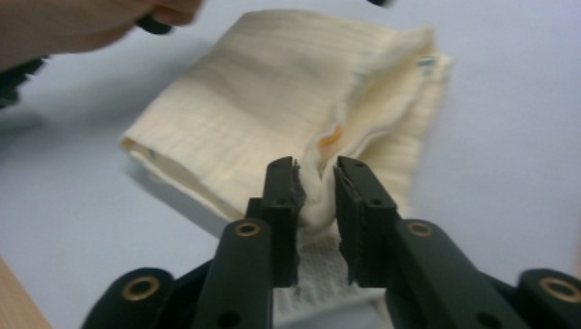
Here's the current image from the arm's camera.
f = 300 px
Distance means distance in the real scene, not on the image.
Input: From the spot at <115, 248>, how far is the spot at <237, 133>? Reply in plain English.
Output: The direct distance between the spot at <115, 248> and the spot at <237, 133> works out to 0.091 m.
Input: From the spot at <308, 78>, how far is the spot at <289, 262>? Reply in plain English.
Output: The direct distance between the spot at <308, 78> and the spot at <289, 262> works out to 0.124 m.
Input: From the spot at <15, 222>, how far is the spot at <481, 69>? Reply in plain English.
Output: The direct distance between the spot at <15, 222> and the spot at <481, 69> works out to 0.306 m.
Input: From this vantage point, how far off is the spot at <289, 262>? Reply in plain English.
Output: From where the picture was taken, the spot at <289, 262> is about 0.075 m away.
